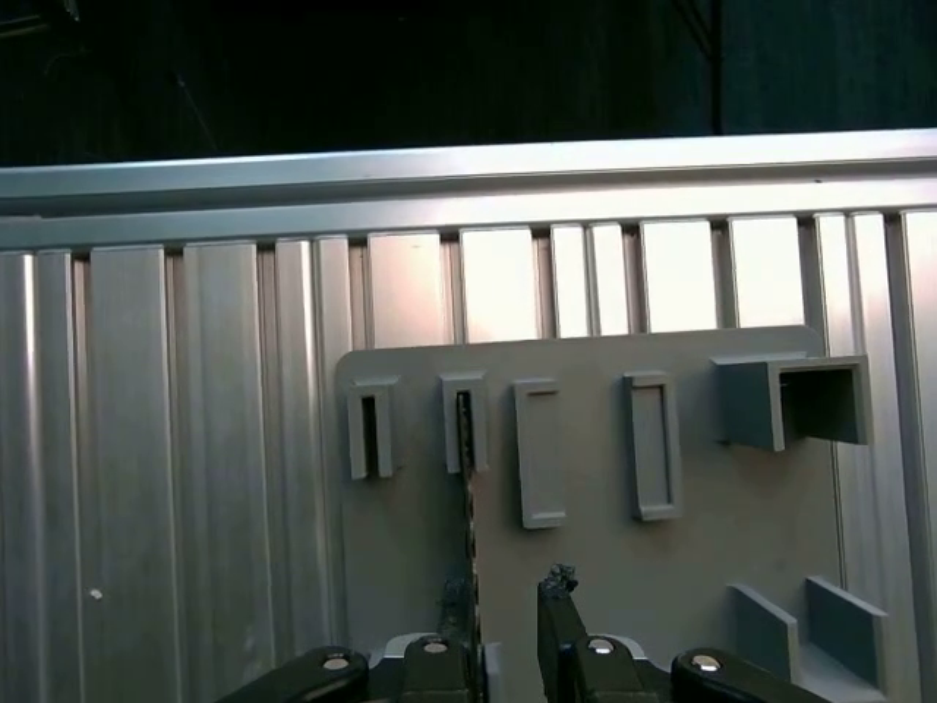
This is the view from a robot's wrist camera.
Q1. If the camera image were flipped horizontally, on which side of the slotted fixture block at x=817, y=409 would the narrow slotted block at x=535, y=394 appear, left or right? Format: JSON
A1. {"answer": "right"}

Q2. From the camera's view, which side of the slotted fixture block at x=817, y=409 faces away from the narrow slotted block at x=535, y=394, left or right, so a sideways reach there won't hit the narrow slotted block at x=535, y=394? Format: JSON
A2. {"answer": "right"}

